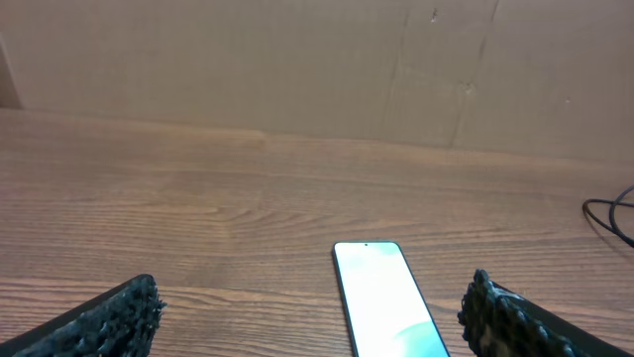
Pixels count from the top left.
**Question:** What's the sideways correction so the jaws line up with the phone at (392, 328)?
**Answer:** 0.06m right

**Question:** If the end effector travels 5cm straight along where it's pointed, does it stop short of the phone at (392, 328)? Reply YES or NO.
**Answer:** YES

